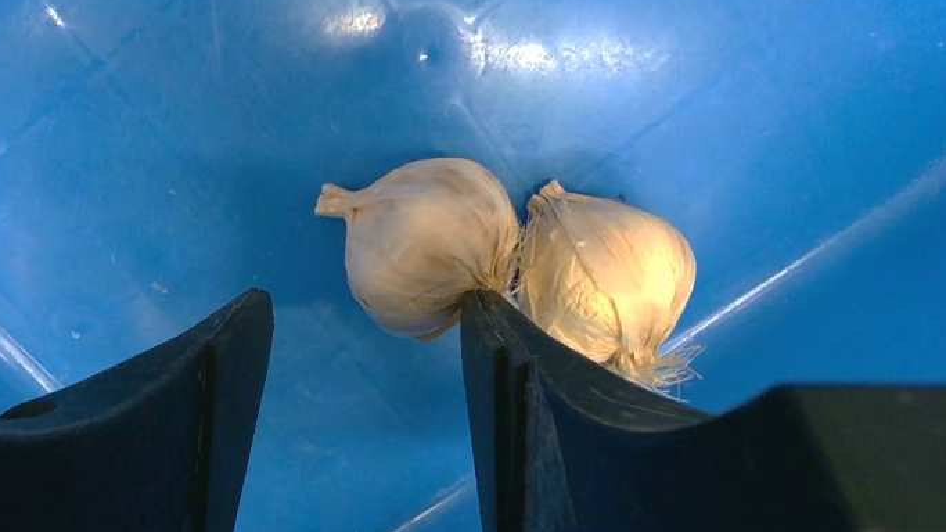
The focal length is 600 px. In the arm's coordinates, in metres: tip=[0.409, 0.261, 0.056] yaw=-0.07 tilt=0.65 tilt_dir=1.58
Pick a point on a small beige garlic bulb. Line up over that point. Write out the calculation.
Small beige garlic bulb: at (432, 240)
Where the gripper would land: (364, 301)
Error right in the image ≈ 0.017 m
Error up in the image ≈ 0.017 m
Image right, in the arm's axes = (cos(yaw), sin(yaw)) = (cos(-0.07), sin(-0.07)) = (0.998, -0.070)
Image up, in the arm's axes = (-sin(yaw), cos(yaw)) = (0.070, 0.998)
Move = error right × image right + error up × image up = 0.017 × (0.998, -0.070) + 0.017 × (0.070, 0.998) = (0.018, 0.016) m
Target = tip + move = (0.409, 0.261) + (0.018, 0.016) = (0.427, 0.277) m
Distance to move = √(0.018² + 0.016²) = 0.024 m
Lined up before moving (within 0.02 m)? 0.024 ≥ 0.02, so no
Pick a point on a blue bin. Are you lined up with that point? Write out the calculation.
Blue bin: at (110, 65)
Where the gripper would land: (364, 301)
Error right in the image ≈ -0.073 m
Error up in the image ≈ 0.058 m
Image right, in the arm's axes = (cos(yaw), sin(yaw)) = (cos(-0.07), sin(-0.07)) = (0.998, -0.070)
Image up, in the arm's axes = (-sin(yaw), cos(yaw)) = (0.070, 0.998)
Move = error right × image right + error up × image up = -0.073 × (0.998, -0.070) + 0.058 × (0.070, 0.998) = (-0.069, 0.063) m
Target = tip + move = (0.409, 0.261) + (-0.069, 0.063) = (0.340, 0.324) m
Distance to move = √((-0.069)² + 0.063²) = 0.093 m
Lined up (within 0.02 m)? 0.093 ≥ 0.02, so no
